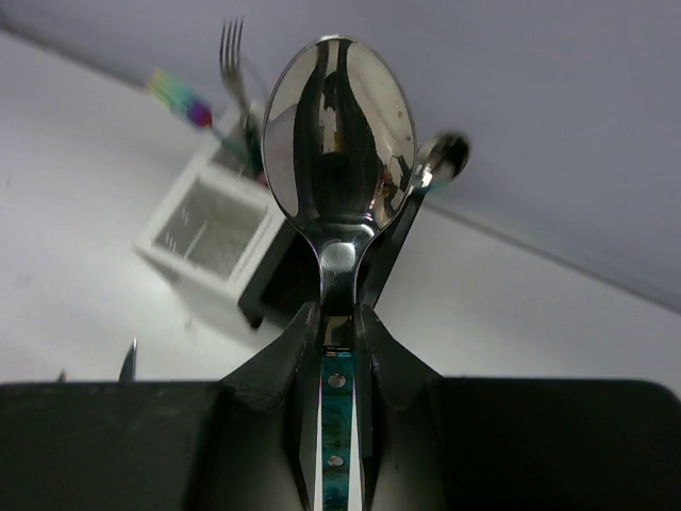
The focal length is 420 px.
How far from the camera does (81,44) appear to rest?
0.578m

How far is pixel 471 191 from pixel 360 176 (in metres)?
0.446

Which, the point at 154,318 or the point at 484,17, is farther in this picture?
the point at 154,318

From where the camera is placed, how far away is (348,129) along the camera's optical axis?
117 millimetres

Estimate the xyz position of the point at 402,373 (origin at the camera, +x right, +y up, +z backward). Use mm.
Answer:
(13, -24, -83)

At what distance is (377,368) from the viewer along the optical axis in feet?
0.278

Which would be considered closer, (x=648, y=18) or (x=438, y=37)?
(x=648, y=18)

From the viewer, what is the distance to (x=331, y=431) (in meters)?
0.117

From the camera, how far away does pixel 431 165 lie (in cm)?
37.0

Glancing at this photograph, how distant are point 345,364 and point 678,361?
578 millimetres

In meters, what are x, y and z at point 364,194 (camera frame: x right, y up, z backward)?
(0.008, 0.018, -0.126)

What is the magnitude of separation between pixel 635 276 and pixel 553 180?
8.15 inches

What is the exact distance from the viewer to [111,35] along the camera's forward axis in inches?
21.50

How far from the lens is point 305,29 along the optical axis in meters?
0.416

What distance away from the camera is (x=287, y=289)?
38.8 cm

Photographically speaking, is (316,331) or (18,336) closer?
(316,331)

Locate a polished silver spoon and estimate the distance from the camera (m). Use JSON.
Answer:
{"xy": [338, 128], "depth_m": 0.117}

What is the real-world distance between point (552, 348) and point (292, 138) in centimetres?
49.2
